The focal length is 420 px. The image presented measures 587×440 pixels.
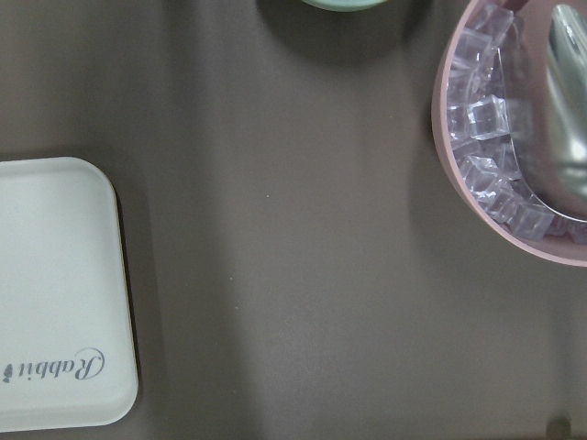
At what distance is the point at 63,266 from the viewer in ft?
1.156

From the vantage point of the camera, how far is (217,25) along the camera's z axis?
33.3cm

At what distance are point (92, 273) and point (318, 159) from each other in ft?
0.692

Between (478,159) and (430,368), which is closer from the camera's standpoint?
(478,159)

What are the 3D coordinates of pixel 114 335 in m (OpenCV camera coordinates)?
(-0.153, 0.099, 0.360)

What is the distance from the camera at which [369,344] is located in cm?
36.7

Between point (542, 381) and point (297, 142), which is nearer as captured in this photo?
point (297, 142)

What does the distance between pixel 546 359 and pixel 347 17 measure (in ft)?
1.106

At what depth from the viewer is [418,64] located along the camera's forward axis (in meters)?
0.339

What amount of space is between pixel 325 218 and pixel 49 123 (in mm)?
235

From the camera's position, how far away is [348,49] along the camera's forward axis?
337 mm

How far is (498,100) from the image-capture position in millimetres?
280

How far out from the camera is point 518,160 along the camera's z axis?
279 millimetres

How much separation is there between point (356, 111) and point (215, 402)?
276 millimetres

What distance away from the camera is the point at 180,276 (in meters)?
0.356

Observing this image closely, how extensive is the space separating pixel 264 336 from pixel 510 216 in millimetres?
214

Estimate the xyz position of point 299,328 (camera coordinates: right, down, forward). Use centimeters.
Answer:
(0.4, 9.4, 36.4)

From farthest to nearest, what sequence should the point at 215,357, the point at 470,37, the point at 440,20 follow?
the point at 215,357 > the point at 440,20 > the point at 470,37

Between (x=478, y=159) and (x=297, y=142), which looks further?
(x=297, y=142)

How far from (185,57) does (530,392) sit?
0.410 m

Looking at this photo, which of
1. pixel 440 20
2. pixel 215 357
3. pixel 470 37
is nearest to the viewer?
pixel 470 37

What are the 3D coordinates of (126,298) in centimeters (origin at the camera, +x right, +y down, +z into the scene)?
(-14.1, 6.7, 35.6)

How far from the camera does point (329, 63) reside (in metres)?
0.338
